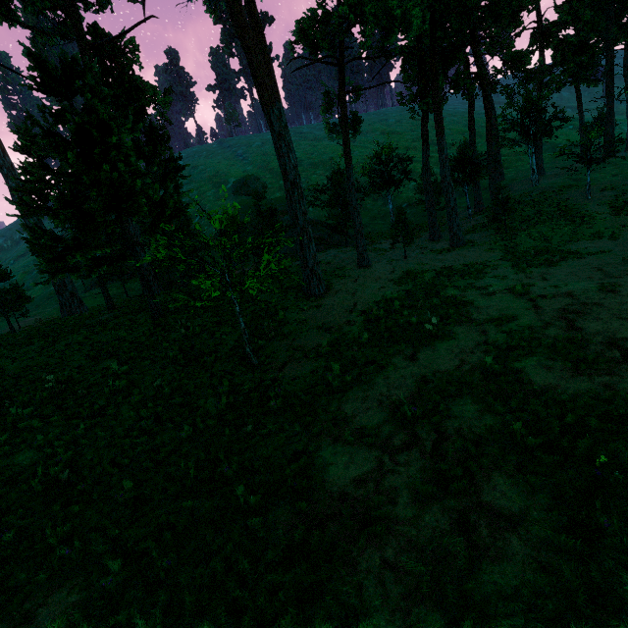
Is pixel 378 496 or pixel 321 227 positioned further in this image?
pixel 321 227

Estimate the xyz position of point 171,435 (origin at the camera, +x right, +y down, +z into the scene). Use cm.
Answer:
(-389, 330, 856)

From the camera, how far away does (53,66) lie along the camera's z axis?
41.3 feet

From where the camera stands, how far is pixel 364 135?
71.5 meters

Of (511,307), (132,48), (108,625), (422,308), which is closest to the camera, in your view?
(108,625)

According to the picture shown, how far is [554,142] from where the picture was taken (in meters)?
49.6

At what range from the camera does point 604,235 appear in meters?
20.1

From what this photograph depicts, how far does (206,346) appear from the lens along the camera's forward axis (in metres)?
12.4

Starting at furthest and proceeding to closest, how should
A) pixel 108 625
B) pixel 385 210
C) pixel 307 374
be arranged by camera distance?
pixel 385 210, pixel 307 374, pixel 108 625

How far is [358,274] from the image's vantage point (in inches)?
740

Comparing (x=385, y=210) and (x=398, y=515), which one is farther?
(x=385, y=210)

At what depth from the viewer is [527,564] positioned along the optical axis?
3688mm

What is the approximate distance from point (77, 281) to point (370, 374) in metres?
51.1

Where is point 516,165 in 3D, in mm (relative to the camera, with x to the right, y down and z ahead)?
(29342, -21527, 45469)

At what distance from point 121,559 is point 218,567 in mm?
1994

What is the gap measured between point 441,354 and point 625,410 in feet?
13.9

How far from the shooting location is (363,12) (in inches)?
600

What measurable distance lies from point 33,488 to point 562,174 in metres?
46.7

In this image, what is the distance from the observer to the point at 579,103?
3566cm

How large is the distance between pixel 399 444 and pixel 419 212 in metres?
38.1

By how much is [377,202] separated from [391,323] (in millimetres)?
38521

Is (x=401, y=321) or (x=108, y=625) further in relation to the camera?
(x=401, y=321)

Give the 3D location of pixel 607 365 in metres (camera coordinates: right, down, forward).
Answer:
(6.17, 1.08, 6.59)
